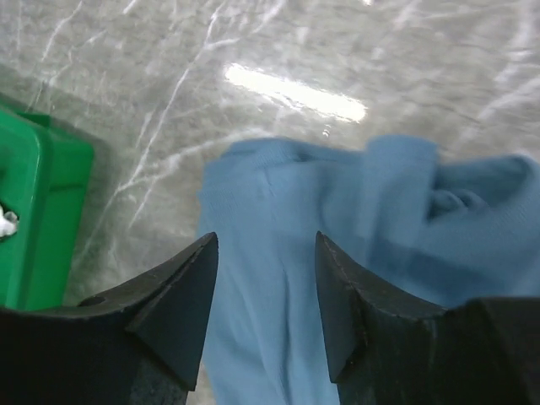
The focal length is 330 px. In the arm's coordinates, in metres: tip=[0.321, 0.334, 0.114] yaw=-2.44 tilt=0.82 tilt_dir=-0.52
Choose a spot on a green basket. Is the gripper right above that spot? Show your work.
Green basket: pixel (45, 164)
Where the gripper would land: (300, 221)
Offset right in the image ≈ -0.195 m
Offset up in the image ≈ 0.034 m
Image right, in the arm's axes = (cos(yaw), sin(yaw)) = (cos(-2.44), sin(-2.44)) = (-0.764, -0.645)
Image up, in the arm's axes = (-sin(yaw), cos(yaw)) = (0.645, -0.764)
Move = offset right · image right + offset up · image up = -0.195 · (-0.764, -0.645) + 0.034 · (0.645, -0.764) = (0.171, 0.100) m
Target = tip + move = (0.321, 0.334) + (0.171, 0.100) = (0.492, 0.434) m
Length of the move = √(0.171² + 0.100²) = 0.198 m
Lined up (within 0.02 m)? 0.198 ≥ 0.02, so no
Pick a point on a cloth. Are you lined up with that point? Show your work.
Cloth: pixel (449, 232)
Where the gripper would land: (300, 221)
Offset right in the image ≈ 0.083 m
Offset up in the image ≈ -0.003 m
Image right, in the arm's axes = (cos(yaw), sin(yaw)) = (cos(-2.44), sin(-2.44)) = (-0.764, -0.645)
Image up, in the arm's axes = (-sin(yaw), cos(yaw)) = (0.645, -0.764)
Move = offset right · image right + offset up · image up = 0.083 · (-0.764, -0.645) + (-0.003) · (0.645, -0.764) = (-0.065, -0.051) m
Target = tip + move = (0.321, 0.334) + (-0.065, -0.051) = (0.256, 0.283) m
Length of the move = √((-0.065)² + (-0.051)²) = 0.083 m
Lined up (within 0.02 m)? 0.083 ≥ 0.02, so no
